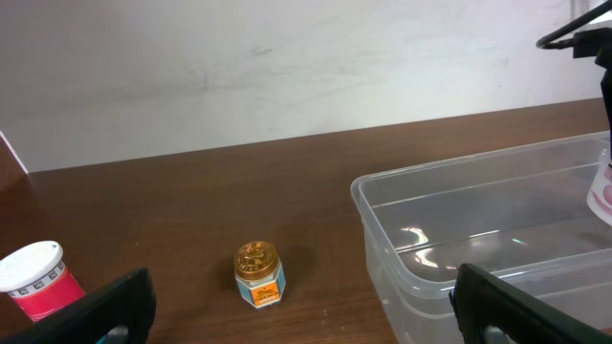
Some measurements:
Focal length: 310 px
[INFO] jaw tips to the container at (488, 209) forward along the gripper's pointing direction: 20 centimeters
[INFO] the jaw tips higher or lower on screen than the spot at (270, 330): Higher
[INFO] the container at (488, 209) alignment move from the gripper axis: Right: 19 centimeters / down: 10 centimeters
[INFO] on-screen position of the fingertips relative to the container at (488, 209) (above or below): Below
